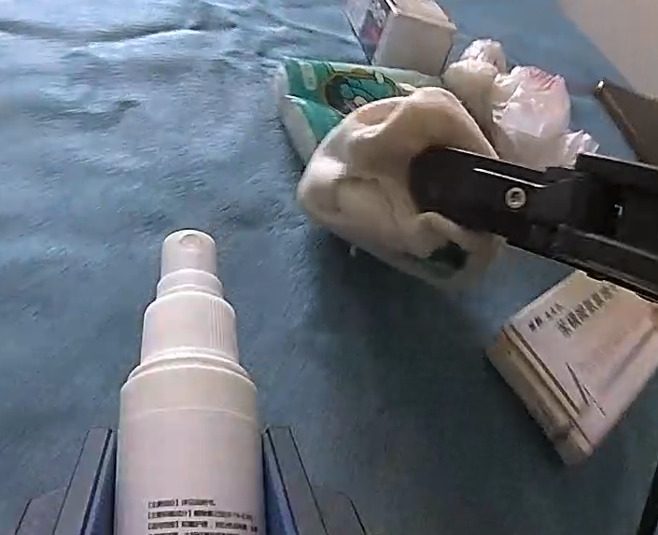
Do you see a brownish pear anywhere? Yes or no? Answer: no
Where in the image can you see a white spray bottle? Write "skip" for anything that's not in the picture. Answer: (189, 470)
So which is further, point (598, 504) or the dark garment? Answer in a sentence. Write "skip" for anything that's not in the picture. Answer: skip
